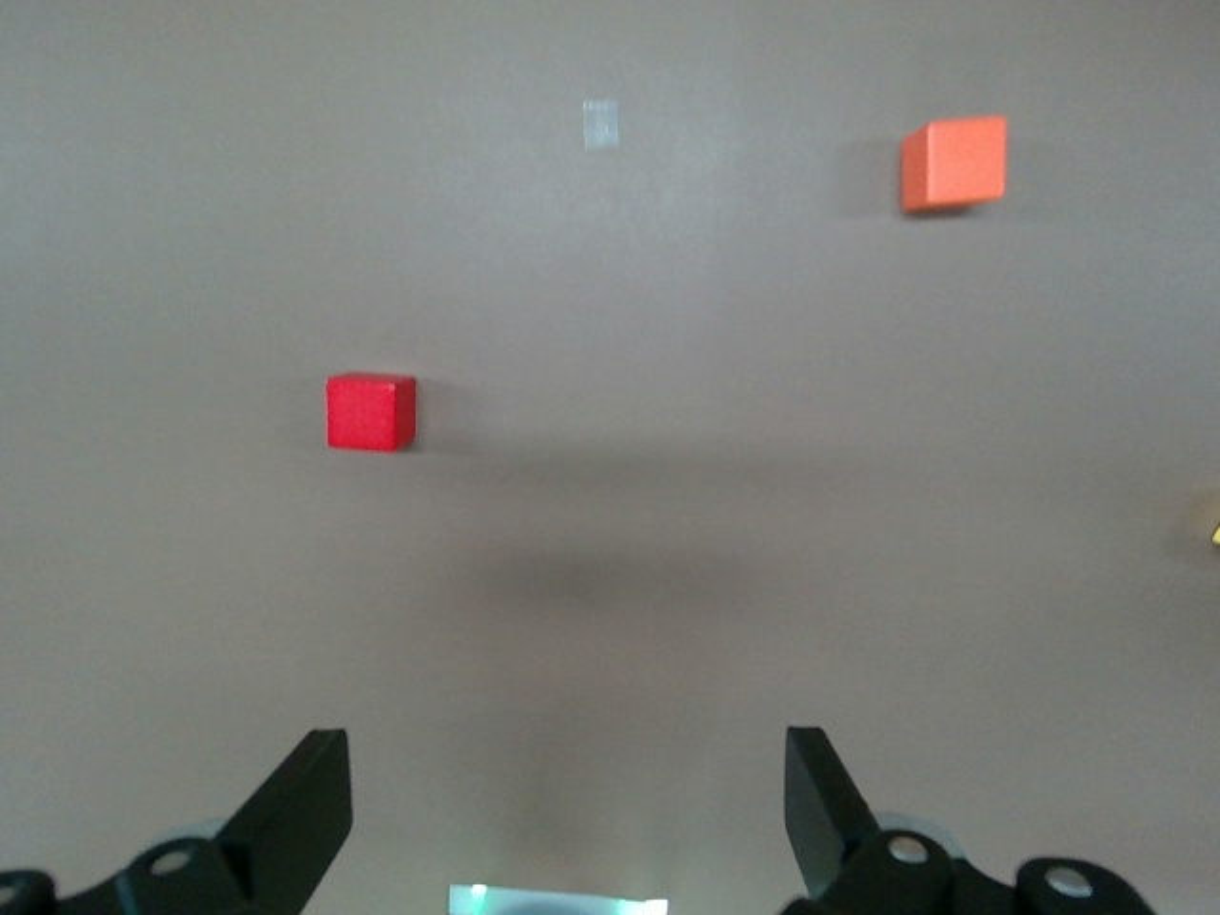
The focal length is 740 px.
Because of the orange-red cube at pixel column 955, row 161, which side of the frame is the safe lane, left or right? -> left
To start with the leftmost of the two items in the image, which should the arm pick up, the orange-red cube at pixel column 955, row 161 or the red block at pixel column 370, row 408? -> the red block
